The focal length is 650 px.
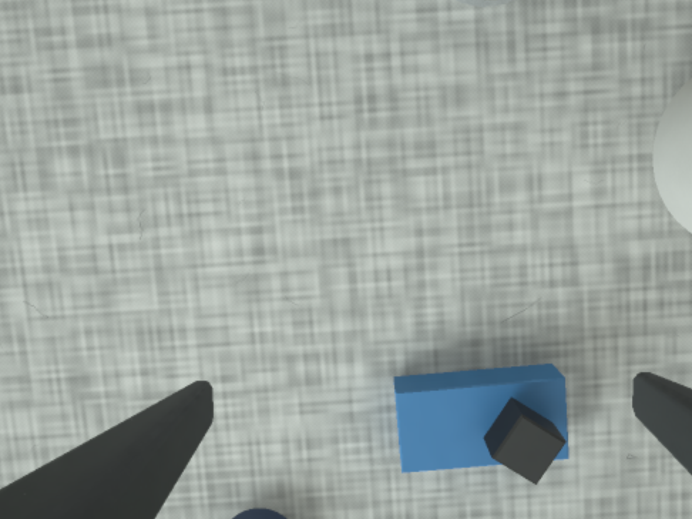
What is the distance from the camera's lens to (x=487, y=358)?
0.341 meters

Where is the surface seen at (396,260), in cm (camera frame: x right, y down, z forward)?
(2.6, 0.0, 33.6)

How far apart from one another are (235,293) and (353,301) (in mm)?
61

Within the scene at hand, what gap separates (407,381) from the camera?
0.334 meters

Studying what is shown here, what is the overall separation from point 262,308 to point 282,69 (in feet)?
0.398

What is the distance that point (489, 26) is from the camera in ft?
1.042

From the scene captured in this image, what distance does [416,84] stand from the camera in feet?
1.060

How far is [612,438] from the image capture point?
34.5 centimetres

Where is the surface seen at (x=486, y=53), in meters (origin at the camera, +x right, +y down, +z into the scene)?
(0.069, -0.102, 0.320)

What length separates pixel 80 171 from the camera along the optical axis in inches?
13.20

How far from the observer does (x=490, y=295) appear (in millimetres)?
336

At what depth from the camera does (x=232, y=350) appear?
34.5 centimetres

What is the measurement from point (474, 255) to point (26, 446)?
25.8 centimetres

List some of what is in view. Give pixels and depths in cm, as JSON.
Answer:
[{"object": "block", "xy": [523, 441], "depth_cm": 29.5}, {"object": "box", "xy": [467, 411], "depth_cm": 32.0}]
